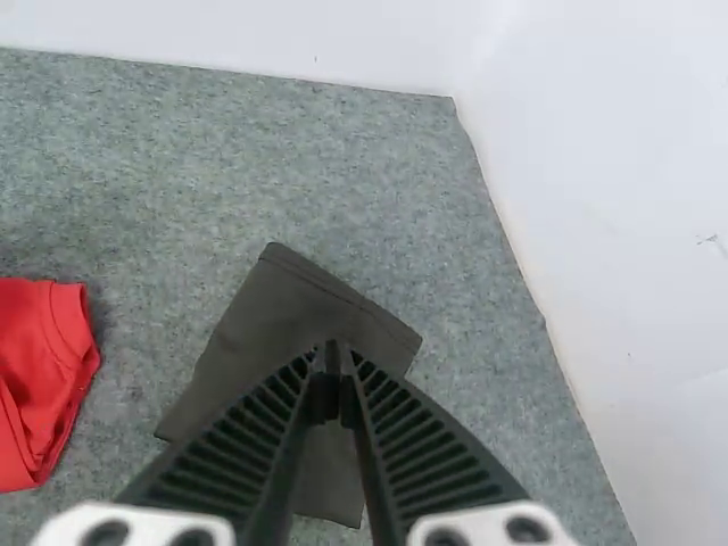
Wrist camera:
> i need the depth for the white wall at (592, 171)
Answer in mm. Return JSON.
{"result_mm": 468}
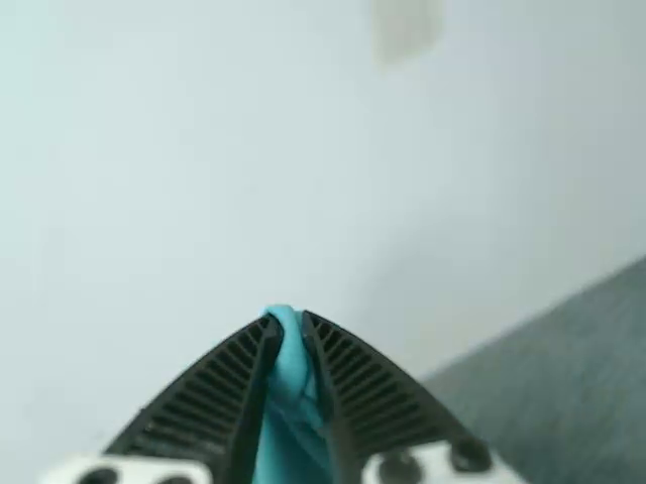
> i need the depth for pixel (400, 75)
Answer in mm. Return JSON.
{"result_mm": 443}
